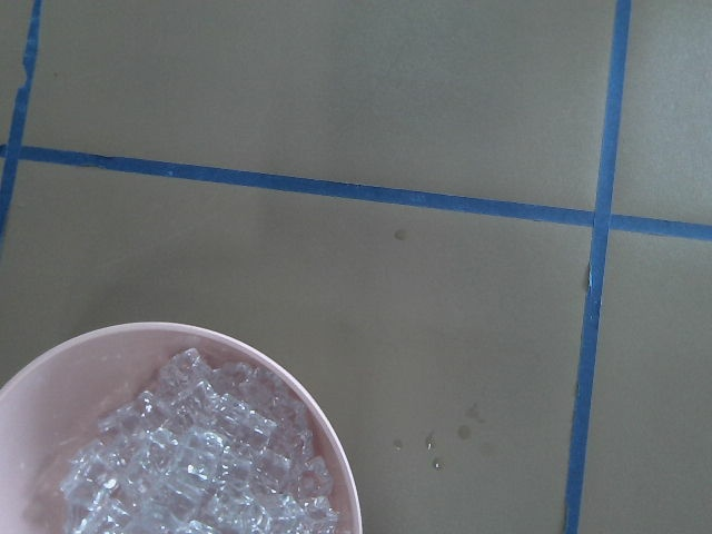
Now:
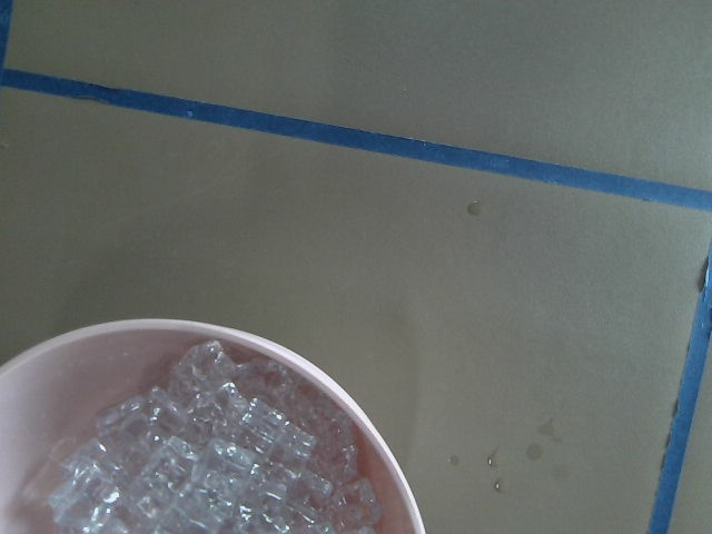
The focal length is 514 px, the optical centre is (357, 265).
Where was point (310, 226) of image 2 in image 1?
[270, 256]
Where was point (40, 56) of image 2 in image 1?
[51, 134]
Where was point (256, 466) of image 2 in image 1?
[228, 448]
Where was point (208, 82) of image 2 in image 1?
[185, 148]
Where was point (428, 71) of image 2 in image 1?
[357, 130]
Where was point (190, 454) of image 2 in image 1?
[175, 441]
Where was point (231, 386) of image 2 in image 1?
[207, 384]
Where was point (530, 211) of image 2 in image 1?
[444, 234]
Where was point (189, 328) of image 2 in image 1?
[168, 328]
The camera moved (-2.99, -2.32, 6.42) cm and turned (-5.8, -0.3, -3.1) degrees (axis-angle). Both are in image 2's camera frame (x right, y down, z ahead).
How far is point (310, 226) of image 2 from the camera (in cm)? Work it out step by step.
In image 1: (270, 256)
Lens distortion: small
Without the rotation = (270, 256) rotated by (5.8, 0.3, 3.1) degrees = (274, 199)
Parallax in x = 274 − 310 = -36 px
Pixels from centre = 274 − 357 = -83 px
Depth = (focal length × move right − pixels from centre × move ahead) ÷ parallax = (514 × (-2.99) − (-83) × 6.42) ÷ (-36) = (-1536.86 − (-532.86)) ÷ (-36) = -1004 ÷ (-36) = 27.9 cm
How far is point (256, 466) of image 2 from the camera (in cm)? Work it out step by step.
In image 1: (228, 448)
Lens distortion: small
Without the rotation = (228, 448) rotated by (5.8, 0.3, 3.1) degrees = (227, 384)
Parallax in y = 384 − 466 = -82 px
Pixels from centre = 384 − 265 = 119 px
Depth = (focal length × move down − pixels from centre × move ahead) ÷ parallax = (514 × (-2.32) − 119 × 6.42) ÷ (-82) = (-1192.48 − 763.98) ÷ (-82) = -1956.46 ÷ (-82) = 23.9 cm
